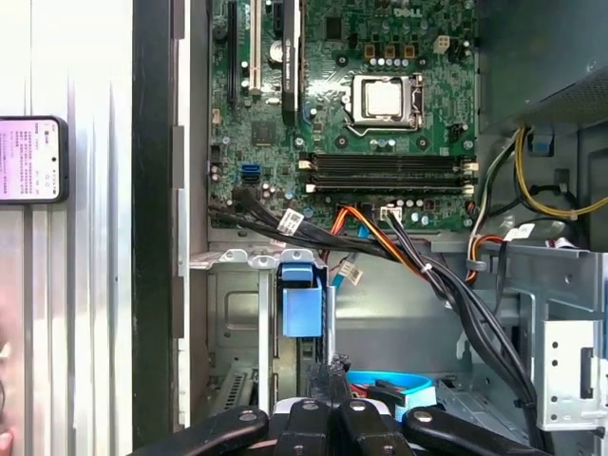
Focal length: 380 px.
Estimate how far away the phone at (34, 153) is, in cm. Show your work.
Real span ≈ 7.9 cm
Opposite edges: (34, 116), (34, 202)
Span in pixels = 202 − 116 = 86 px
Distance from the camera = focal length × real span / span in pixels = 380 × 7.9 / 86 = 34.9 cm
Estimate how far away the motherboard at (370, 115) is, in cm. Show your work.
Real span ≈ 24.6 cm
Opposite edges: (211, 115), (475, 115)
Span in pixels = 475 − 211 = 264 px
Distance from the camera = focal length × real span / span in pixels = 380 × 24.6 / 264 = 35.4 cm
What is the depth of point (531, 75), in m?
0.281
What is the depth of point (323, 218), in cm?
34.6
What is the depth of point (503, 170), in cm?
35.9
